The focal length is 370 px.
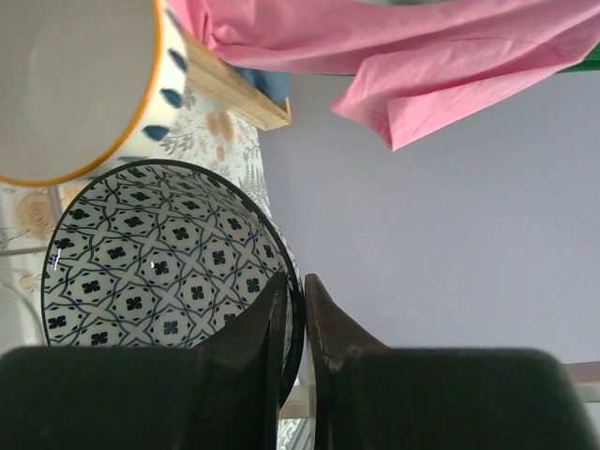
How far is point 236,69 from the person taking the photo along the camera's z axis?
0.448 m

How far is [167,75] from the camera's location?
141 mm

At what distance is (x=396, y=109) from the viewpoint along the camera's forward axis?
38.1 centimetres

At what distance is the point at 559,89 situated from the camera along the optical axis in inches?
21.97

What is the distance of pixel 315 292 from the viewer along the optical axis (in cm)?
11.3

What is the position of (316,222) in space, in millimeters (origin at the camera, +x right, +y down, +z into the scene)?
(25, -13, 664)

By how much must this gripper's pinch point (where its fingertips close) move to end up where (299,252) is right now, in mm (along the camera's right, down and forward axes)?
(-2, 24, 526)

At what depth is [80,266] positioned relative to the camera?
6.79 inches

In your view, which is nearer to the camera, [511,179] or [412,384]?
[412,384]

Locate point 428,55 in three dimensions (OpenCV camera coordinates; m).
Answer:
(0.125, -0.172, 0.357)

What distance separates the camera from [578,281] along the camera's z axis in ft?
1.875

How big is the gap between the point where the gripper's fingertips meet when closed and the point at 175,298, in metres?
0.075

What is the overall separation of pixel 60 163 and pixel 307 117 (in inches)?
21.04

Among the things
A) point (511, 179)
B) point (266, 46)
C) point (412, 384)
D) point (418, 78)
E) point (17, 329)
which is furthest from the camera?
point (511, 179)

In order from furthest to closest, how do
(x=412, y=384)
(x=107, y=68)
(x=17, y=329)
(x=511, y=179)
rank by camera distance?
(x=511, y=179) > (x=17, y=329) > (x=107, y=68) > (x=412, y=384)

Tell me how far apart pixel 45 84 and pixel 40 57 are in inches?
0.60

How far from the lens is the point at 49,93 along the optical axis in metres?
0.183

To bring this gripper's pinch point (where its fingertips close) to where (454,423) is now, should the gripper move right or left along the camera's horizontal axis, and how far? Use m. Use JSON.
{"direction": "right", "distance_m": 0.016}

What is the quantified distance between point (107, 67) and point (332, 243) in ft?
1.696

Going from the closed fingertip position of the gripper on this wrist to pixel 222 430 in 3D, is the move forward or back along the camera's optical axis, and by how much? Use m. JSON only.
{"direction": "back", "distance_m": 0.113}

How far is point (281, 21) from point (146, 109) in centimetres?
30.3

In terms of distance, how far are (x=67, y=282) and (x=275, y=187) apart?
51.6 centimetres

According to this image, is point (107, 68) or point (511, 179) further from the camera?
point (511, 179)

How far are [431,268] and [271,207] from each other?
304 millimetres

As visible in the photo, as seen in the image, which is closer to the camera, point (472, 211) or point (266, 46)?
point (266, 46)

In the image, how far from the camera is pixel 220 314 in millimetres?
184

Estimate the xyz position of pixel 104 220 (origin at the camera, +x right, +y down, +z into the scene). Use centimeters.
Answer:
(-9.4, -0.4, 17.2)
